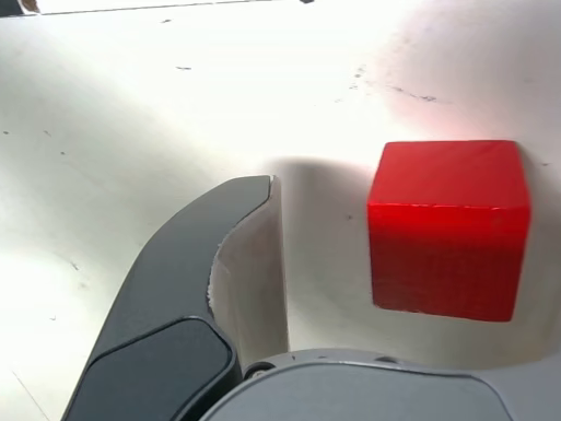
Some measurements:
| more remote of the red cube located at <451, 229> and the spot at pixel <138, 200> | The spot at pixel <138, 200>. |
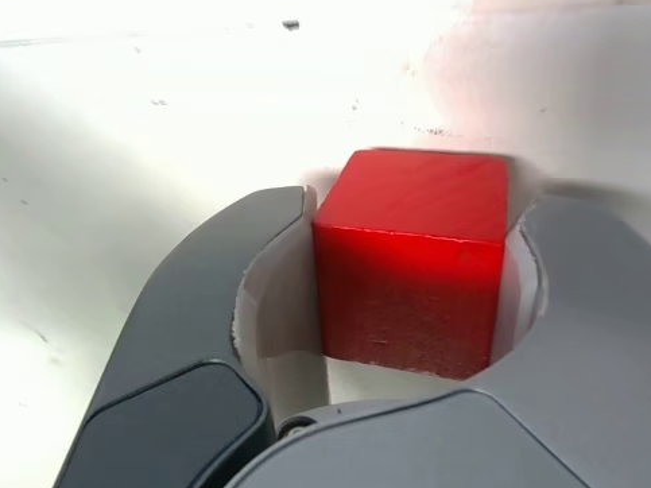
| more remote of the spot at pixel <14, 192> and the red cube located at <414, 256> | The spot at pixel <14, 192>. |
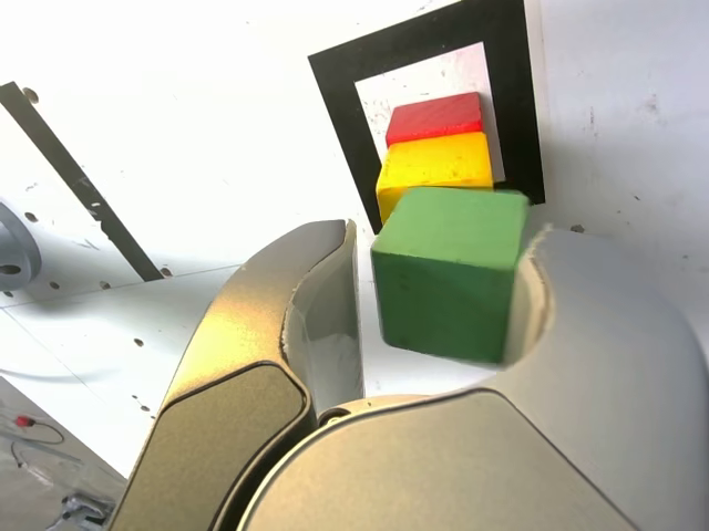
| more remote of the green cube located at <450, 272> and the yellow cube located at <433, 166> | The yellow cube. |
